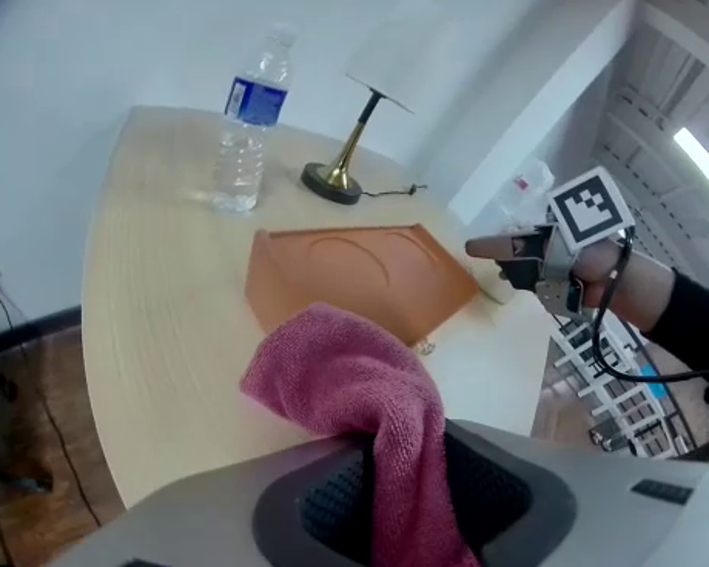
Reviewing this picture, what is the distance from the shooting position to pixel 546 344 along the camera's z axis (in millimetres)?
467

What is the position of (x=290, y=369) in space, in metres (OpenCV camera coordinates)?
(-0.031, 0.039, 0.105)

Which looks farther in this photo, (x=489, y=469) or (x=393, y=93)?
(x=393, y=93)

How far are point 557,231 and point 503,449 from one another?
0.700 feet

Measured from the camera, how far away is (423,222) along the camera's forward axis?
611 mm

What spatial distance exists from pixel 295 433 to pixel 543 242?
0.299 m

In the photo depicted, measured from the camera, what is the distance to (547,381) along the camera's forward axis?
1766mm

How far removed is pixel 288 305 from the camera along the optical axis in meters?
0.172

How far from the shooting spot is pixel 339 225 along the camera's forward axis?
40.6 centimetres

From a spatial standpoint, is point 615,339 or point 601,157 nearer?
point 615,339

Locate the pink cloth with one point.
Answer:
(350,379)

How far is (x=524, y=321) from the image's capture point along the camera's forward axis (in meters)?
0.495

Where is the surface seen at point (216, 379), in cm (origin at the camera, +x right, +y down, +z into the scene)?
(-11.1, 7.3, 16.8)

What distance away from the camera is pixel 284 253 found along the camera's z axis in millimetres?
188

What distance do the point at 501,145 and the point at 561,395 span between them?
2.527 m

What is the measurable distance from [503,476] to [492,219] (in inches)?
76.83

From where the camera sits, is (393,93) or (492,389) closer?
(492,389)

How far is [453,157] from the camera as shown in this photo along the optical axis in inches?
44.42
